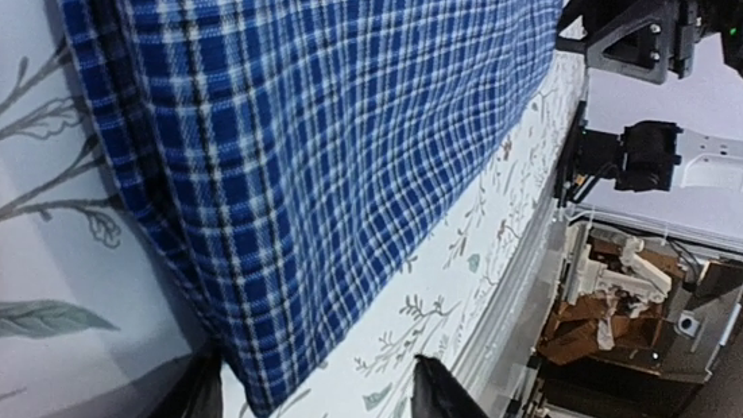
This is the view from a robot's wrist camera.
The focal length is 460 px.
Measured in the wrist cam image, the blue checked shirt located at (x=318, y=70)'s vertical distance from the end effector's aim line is 6.4 cm up.
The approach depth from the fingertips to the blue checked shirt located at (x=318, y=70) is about 1.6 cm.
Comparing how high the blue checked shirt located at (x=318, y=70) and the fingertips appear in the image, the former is higher.
